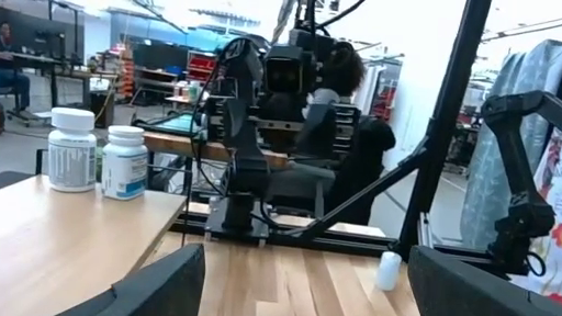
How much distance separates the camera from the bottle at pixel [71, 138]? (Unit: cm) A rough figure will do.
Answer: 37 centimeters.
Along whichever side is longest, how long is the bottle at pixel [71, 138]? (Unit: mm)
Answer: 89 millimeters.
